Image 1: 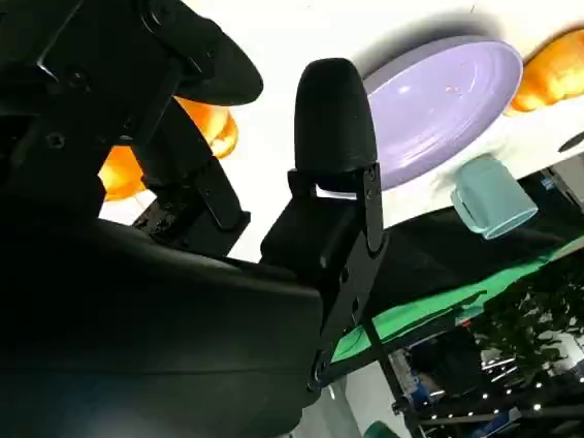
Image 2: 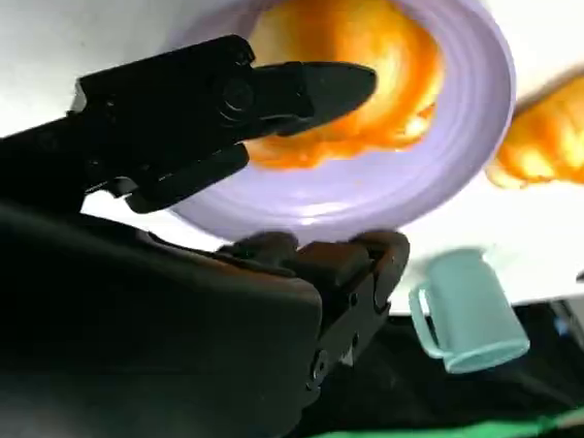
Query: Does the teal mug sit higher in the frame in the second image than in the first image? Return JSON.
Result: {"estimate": "no"}
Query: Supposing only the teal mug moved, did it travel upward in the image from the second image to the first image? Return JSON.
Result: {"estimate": "yes"}
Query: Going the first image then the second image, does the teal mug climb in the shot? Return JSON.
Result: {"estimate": "no"}
